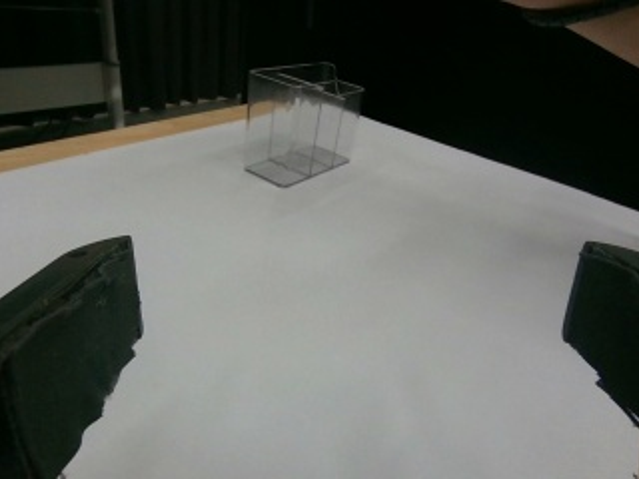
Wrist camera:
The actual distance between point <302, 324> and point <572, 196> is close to 43cm.
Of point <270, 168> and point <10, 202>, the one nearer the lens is point <10, 202>.
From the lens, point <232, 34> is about 267cm away.
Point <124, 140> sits 53cm from the camera.
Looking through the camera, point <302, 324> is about 28cm away.
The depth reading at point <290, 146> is 42cm.
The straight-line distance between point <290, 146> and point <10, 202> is 24cm.
